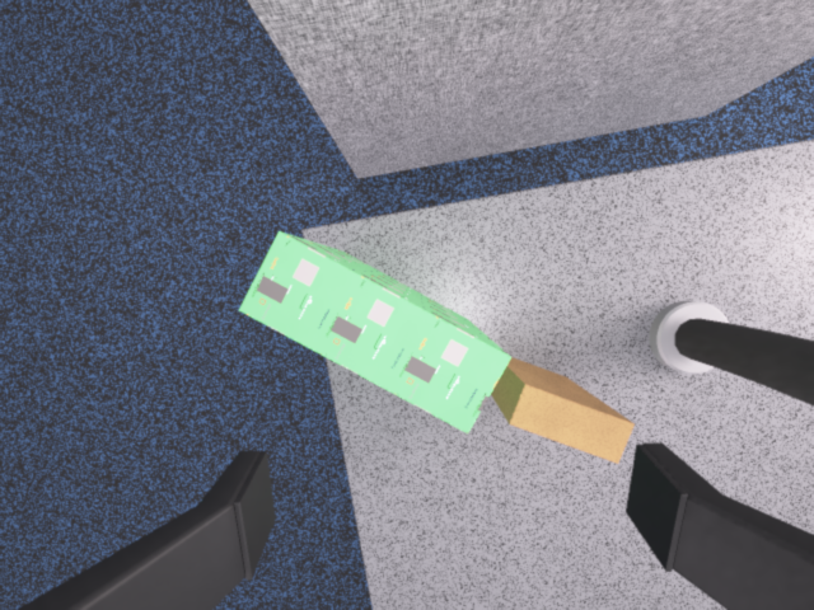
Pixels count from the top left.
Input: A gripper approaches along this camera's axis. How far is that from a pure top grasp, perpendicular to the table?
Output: 4 degrees.
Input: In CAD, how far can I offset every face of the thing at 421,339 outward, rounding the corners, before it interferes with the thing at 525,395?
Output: 4.5 cm.
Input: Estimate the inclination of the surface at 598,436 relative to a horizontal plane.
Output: 0 degrees.
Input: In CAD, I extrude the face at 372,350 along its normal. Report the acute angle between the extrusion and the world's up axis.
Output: 0 degrees.
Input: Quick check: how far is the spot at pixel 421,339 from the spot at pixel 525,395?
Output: 13.5 cm.
